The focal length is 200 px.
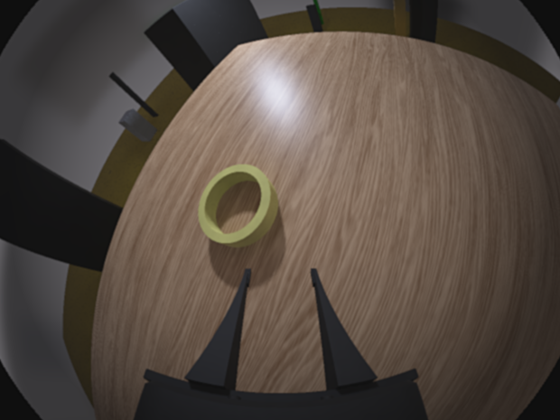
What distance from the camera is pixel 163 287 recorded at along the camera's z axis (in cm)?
23.8

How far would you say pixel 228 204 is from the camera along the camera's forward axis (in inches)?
9.71

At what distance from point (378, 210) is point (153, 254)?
1.059 feet

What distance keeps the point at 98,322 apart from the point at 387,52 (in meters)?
0.875

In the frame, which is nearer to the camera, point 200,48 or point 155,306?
point 155,306

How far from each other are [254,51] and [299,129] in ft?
1.198

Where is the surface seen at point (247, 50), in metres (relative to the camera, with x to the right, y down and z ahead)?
(-0.094, -0.459, 0.432)

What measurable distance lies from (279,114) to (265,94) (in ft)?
0.238

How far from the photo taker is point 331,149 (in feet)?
0.741

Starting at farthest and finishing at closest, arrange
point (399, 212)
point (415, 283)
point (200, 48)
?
point (200, 48) → point (399, 212) → point (415, 283)

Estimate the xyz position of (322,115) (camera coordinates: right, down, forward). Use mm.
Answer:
(59, -132, 250)

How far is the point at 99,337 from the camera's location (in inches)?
10.19

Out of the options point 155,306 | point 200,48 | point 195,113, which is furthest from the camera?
point 200,48

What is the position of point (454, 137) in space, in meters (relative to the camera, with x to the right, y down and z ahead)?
(0.227, -0.093, 0.173)

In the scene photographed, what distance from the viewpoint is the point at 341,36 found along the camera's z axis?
32.5 cm

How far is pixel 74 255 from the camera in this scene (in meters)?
0.791

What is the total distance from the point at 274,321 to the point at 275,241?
0.084 m

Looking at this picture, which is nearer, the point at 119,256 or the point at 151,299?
the point at 151,299

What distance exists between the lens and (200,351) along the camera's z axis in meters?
0.188

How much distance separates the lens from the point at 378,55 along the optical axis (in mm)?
265

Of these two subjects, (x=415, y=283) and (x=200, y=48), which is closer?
(x=415, y=283)

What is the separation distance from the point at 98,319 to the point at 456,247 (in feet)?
2.197

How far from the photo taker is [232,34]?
851 millimetres
